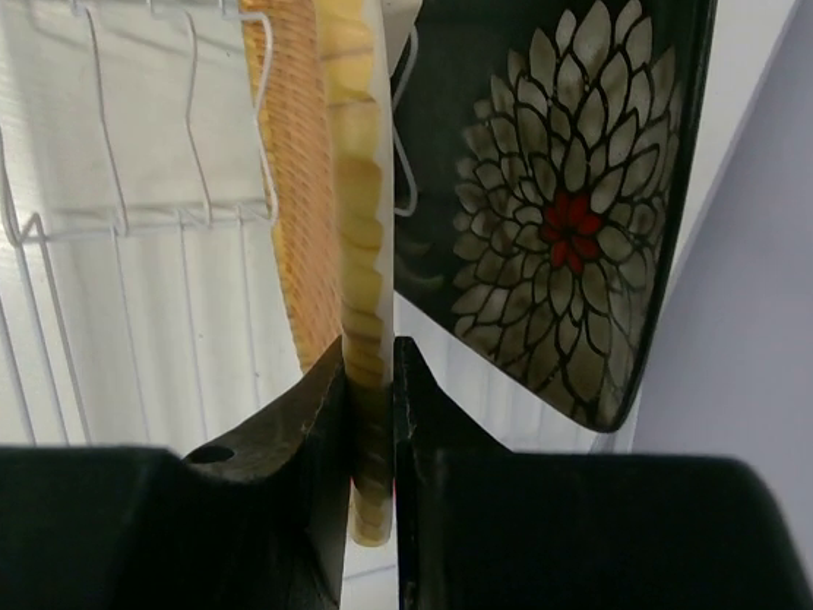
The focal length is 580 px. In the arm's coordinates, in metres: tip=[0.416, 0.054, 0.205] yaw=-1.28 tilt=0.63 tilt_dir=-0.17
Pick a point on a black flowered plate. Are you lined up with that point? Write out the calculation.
Black flowered plate: at (549, 113)
Going straight down, the gripper lands at: (286, 207)
Gap right in the picture ≈ 0.073 m
Gap up in the picture ≈ 0.055 m
Picture right, in the arm's axes = (cos(yaw), sin(yaw)) = (cos(-1.28), sin(-1.28)) = (0.287, -0.958)
Picture up, in the arm's axes = (-sin(yaw), cos(yaw)) = (0.958, 0.287)
Move = gap right × picture right + gap up × picture up = 0.073 × (0.287, -0.958) + 0.055 × (0.958, 0.287) = (0.074, -0.054) m
Goal = tip + move = (0.416, 0.054) + (0.074, -0.054) = (0.490, 0.000) m
Length of the move = √(0.074² + (-0.054)²) = 0.092 m
Lined up (within 0.02 m)? 0.092 ≥ 0.02, so no
